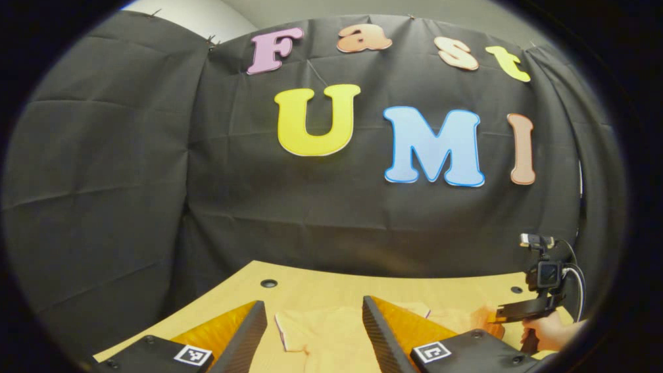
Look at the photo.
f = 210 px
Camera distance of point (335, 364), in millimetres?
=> 270
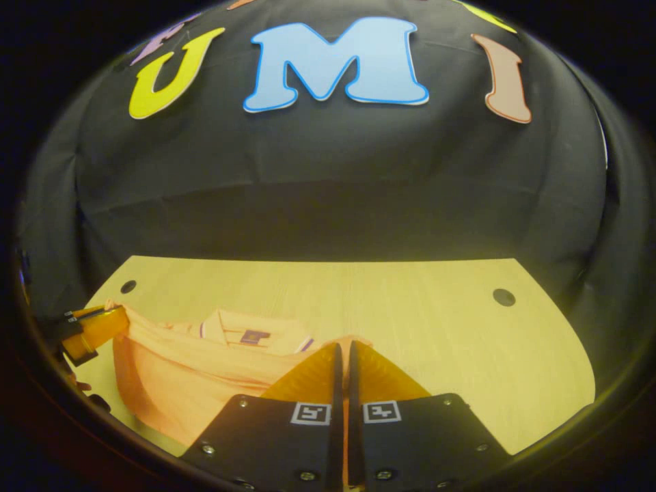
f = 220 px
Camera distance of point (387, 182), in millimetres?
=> 390
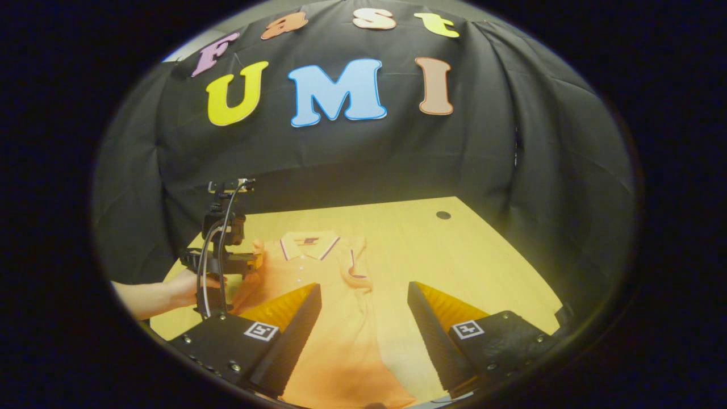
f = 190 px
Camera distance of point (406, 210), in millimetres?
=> 662
